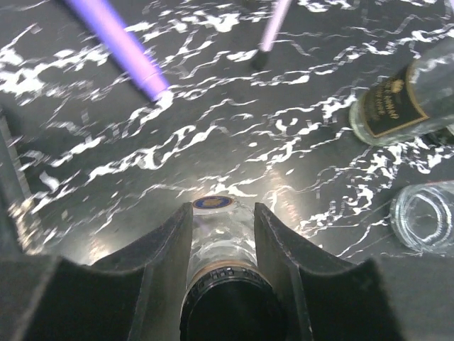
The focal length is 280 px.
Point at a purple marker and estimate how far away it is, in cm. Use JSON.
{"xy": [98, 14], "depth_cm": 30.7}
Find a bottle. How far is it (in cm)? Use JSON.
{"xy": [410, 106], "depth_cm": 29.7}
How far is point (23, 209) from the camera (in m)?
0.29
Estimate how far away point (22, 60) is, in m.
0.31
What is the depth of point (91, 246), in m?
0.30
